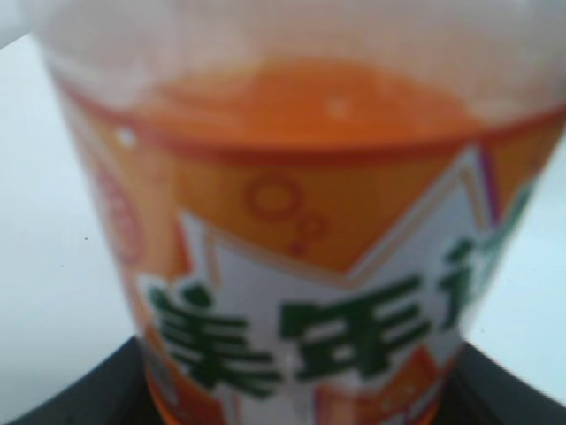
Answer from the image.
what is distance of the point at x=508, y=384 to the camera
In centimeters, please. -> approximately 7.7 centimeters
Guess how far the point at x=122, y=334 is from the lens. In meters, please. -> approximately 0.195 meters
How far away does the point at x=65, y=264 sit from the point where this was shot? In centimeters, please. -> approximately 22.5 centimeters
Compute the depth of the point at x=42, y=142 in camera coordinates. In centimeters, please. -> approximately 29.7 centimeters
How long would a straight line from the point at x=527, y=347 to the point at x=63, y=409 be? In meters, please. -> approximately 0.188 meters
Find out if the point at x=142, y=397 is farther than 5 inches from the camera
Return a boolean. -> false
